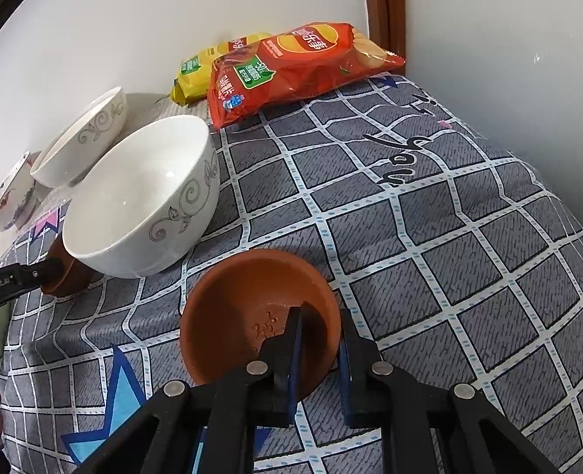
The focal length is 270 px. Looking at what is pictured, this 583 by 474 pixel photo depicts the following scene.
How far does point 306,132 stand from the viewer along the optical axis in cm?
22.3

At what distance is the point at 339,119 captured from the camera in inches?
8.78

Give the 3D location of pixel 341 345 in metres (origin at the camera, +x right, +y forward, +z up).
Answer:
(0.018, 0.091, -0.039)

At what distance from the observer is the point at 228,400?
61 mm

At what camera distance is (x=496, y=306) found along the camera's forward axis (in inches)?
4.05

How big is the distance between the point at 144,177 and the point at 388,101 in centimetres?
23.4

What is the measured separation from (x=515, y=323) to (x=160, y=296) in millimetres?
196

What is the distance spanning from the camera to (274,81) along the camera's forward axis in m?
0.209

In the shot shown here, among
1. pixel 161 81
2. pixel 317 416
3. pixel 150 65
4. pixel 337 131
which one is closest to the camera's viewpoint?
pixel 317 416

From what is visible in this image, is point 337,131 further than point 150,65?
No

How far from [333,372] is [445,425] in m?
0.062

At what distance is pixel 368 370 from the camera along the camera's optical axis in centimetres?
7.2

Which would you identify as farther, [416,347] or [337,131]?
[337,131]

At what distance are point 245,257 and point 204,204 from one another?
45 mm

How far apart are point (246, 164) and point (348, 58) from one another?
14.6cm

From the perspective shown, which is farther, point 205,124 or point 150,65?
point 150,65

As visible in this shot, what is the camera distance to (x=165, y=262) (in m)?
0.141

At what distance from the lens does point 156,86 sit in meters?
0.377

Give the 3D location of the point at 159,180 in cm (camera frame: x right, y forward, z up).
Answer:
(-10.3, 18.6, 4.4)

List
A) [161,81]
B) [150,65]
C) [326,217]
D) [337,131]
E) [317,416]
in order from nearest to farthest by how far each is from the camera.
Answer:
[317,416], [326,217], [337,131], [150,65], [161,81]

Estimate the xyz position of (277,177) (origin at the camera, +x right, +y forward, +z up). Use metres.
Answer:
(-0.010, 0.183, 0.041)

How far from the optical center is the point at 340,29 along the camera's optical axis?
0.219 meters

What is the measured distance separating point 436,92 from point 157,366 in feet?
1.659
